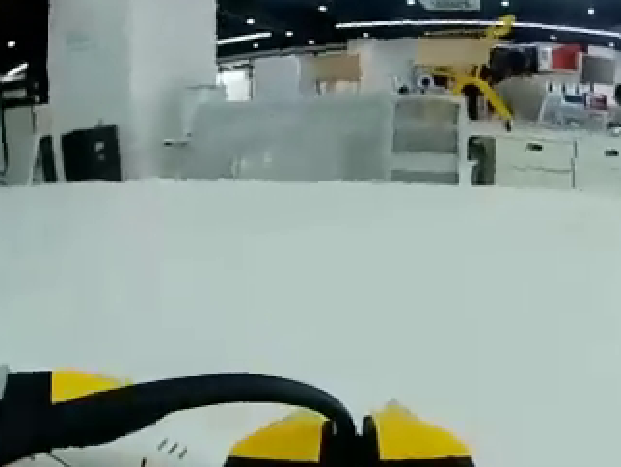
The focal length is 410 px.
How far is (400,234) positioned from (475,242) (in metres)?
0.084

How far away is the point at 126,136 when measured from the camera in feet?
8.260

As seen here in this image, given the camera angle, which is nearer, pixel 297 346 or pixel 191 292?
pixel 297 346

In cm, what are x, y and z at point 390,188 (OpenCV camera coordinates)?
(13.1, -7.4, 65.8)

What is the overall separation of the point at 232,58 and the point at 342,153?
5.381 metres

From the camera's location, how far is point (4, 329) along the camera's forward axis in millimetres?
271

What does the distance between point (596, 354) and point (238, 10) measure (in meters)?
5.667

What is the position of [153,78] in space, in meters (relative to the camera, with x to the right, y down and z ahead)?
(-1.123, -1.070, 2.569)

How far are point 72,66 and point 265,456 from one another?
3.281 meters

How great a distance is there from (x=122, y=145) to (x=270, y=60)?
122.0 cm

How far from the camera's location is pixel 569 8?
456.9 cm

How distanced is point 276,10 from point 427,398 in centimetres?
578.9

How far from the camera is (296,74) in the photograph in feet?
6.733

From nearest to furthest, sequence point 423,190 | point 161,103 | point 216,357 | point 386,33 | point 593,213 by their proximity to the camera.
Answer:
point 216,357
point 593,213
point 423,190
point 161,103
point 386,33

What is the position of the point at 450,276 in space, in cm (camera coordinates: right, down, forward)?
(11.7, 3.7, 32.7)

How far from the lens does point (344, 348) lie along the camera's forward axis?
245 mm

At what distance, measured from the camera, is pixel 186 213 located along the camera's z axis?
58.7 cm

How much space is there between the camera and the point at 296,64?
6.692 ft

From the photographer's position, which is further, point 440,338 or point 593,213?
point 593,213

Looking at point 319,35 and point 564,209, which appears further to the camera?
point 319,35

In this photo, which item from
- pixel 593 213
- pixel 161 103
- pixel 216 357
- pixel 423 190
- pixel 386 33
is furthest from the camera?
pixel 386 33

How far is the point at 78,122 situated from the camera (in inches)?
103.59

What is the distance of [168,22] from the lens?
2.588 meters
